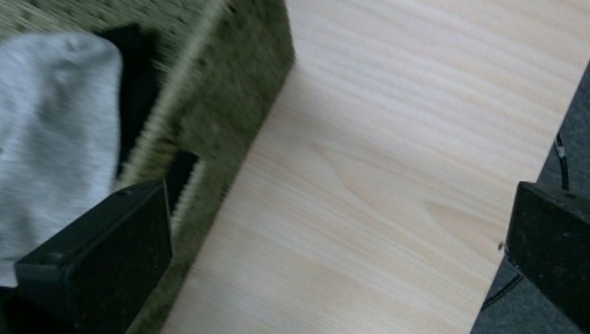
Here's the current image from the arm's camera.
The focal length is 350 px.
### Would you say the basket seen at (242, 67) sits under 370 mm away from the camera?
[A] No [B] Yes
[B]

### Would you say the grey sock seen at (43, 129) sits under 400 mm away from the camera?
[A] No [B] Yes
[B]

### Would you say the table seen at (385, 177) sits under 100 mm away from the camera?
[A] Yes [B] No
[B]

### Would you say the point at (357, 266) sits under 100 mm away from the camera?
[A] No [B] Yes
[A]

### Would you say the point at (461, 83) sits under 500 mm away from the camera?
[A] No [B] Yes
[B]

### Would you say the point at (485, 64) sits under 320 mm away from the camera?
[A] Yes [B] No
[A]

